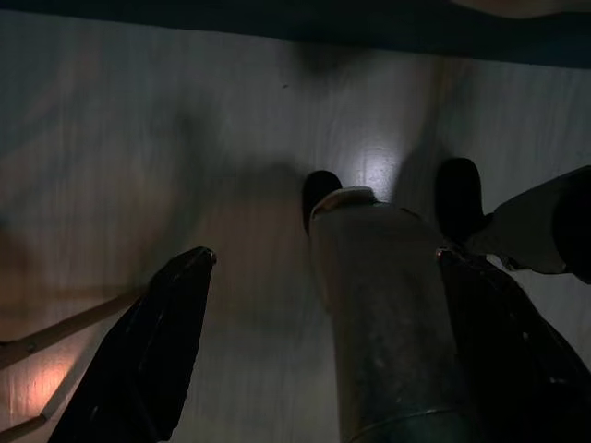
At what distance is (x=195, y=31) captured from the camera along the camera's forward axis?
57.0 centimetres

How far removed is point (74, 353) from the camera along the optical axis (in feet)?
2.21

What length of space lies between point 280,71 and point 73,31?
32.0 cm

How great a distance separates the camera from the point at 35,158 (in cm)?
60.8

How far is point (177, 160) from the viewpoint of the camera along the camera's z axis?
0.60 metres

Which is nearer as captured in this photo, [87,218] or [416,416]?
[416,416]

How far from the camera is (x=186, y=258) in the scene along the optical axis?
0.320 ft

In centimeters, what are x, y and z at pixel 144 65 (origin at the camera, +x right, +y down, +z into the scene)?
(-23.8, -23.9, 57.9)

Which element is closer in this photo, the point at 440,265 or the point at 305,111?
the point at 440,265

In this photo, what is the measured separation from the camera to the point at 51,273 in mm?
641

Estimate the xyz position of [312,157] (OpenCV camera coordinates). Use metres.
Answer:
(0.022, -0.100, 0.600)

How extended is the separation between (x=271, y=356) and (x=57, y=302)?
15.00 inches

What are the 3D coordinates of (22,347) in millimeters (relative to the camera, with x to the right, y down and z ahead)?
(-324, 149, 440)

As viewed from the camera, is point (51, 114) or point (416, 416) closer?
point (416, 416)

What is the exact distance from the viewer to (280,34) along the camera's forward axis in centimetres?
55.8

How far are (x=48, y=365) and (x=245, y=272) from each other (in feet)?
1.34

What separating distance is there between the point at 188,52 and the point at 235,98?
96 mm

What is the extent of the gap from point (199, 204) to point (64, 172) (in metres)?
0.23

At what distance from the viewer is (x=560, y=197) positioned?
0.983ft

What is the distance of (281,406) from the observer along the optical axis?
0.67m

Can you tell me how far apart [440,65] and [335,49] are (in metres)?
0.16
